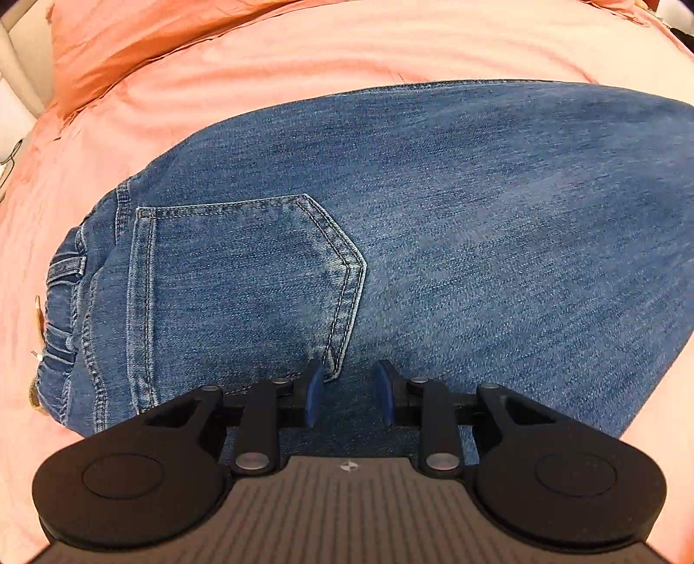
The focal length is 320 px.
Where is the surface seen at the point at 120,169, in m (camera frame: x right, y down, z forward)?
(-0.267, -0.140, 0.285)

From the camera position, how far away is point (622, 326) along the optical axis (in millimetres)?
135

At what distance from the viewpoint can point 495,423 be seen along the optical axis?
0.072 meters

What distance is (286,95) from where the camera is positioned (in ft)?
0.893

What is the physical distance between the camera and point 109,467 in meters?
0.047

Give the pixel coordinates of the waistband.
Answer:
[60,303]

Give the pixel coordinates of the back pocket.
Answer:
(243, 286)

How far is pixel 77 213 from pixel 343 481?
1.354ft

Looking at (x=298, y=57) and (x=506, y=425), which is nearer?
(x=506, y=425)

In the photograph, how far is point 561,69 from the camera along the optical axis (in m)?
0.244

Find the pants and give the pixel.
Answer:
[433, 225]

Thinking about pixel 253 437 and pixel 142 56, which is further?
pixel 142 56

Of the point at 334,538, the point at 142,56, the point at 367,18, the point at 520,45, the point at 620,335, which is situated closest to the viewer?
the point at 334,538

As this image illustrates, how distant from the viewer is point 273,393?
0.092m

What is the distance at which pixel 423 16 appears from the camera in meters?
0.314

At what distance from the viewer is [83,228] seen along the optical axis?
0.595 ft

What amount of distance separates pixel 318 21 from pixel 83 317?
46.5 cm

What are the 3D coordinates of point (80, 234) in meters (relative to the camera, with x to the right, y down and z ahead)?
(-0.206, -0.042, 0.180)

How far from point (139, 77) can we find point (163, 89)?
14.8 cm

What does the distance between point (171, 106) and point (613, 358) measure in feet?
1.635
